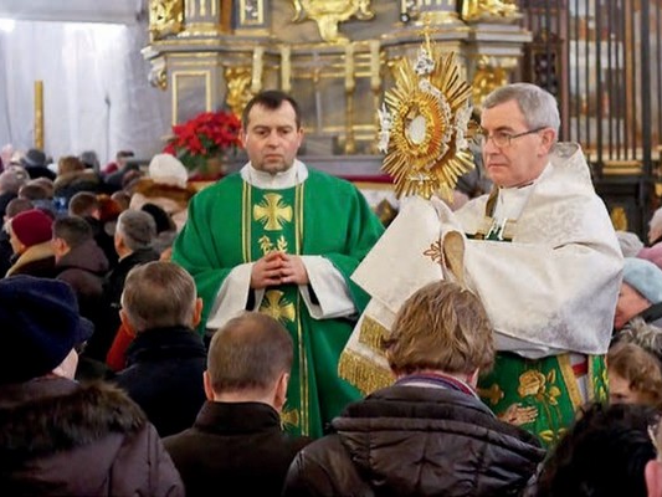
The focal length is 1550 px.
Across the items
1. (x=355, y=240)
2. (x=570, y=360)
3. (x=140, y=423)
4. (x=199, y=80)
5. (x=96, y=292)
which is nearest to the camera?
(x=140, y=423)

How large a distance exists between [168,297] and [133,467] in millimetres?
1539

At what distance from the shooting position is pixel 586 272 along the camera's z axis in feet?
14.5

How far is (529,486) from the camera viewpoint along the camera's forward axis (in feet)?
11.0

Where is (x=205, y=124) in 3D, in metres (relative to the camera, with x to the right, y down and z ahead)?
(-0.89, -0.88, 10.98)

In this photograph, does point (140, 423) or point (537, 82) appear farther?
point (537, 82)

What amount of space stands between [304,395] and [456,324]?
191 centimetres

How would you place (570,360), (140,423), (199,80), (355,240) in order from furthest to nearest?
(199,80)
(355,240)
(570,360)
(140,423)

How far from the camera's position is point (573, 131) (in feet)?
48.0

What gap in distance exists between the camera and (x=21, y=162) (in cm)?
1564

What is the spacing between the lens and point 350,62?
11890mm

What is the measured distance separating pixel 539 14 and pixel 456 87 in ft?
29.1

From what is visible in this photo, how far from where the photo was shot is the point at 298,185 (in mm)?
5716

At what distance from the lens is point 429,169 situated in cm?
468

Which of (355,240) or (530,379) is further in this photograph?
(355,240)

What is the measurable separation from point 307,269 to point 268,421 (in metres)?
1.67

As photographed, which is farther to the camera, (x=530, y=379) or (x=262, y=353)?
(x=530, y=379)

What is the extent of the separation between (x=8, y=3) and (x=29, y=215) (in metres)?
6.12

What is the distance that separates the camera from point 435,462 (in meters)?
3.30

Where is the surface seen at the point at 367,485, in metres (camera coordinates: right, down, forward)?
(0.08, 0.51, 3.36)

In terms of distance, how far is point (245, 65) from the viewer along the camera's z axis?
39.4ft

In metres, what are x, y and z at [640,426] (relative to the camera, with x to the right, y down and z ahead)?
(0.62, 0.36, 3.10)

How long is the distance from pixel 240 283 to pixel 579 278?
141 centimetres
